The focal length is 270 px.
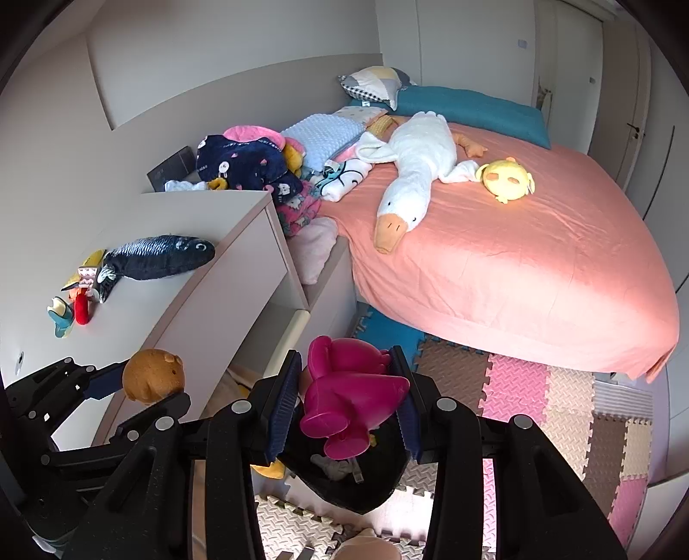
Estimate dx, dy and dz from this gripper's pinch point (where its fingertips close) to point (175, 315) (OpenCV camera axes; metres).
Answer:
(-0.208, -0.004, 0.147)

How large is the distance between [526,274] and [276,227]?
2.184 ft

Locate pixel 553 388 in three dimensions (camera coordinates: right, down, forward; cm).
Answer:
(84.8, 39.9, 76.6)

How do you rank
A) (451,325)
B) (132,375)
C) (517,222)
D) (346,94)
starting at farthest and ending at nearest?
(346,94), (451,325), (517,222), (132,375)

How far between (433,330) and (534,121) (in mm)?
1601

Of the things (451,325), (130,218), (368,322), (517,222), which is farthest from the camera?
(368,322)

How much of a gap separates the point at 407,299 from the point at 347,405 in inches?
31.87

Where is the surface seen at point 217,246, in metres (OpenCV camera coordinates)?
(-0.170, -0.058, 0.323)

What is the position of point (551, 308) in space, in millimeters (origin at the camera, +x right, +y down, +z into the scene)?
(638, 57, 628)

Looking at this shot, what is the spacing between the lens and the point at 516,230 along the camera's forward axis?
0.693 m

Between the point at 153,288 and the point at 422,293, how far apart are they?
73.3cm

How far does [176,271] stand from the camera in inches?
10.65

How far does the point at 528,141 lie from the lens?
121.4cm

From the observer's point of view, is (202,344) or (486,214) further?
(486,214)

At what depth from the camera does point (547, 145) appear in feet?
3.761

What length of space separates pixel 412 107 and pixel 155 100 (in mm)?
1498

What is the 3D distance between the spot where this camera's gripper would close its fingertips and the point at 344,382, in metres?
0.041

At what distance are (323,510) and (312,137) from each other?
4.271 ft

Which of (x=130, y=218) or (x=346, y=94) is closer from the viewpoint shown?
(x=130, y=218)

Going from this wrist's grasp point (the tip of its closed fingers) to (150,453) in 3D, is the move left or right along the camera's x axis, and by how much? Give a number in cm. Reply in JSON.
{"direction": "left", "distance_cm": 5.6}

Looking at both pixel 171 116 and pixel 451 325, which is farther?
pixel 451 325

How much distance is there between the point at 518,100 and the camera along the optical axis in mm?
1696

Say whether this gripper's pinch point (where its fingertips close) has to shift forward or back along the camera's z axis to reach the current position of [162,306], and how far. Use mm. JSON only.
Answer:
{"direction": "forward", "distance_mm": 137}

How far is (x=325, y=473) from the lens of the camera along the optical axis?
0.690 meters

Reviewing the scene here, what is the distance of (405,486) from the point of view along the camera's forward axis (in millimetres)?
662

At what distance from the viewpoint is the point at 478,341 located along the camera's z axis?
87.3 cm

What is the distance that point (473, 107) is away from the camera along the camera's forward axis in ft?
4.131
